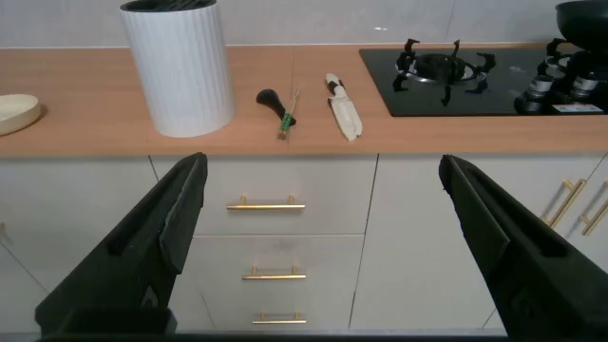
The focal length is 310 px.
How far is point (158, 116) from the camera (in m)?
0.491
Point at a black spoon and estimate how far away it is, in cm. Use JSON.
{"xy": [273, 100], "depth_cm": 57.6}
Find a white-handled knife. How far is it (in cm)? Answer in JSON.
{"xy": [344, 107], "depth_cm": 56.7}
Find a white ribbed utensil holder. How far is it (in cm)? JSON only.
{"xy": [179, 66], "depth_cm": 44.0}
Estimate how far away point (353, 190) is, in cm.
56.3
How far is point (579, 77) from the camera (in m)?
0.631
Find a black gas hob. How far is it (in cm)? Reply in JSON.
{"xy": [484, 77], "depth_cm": 70.3}
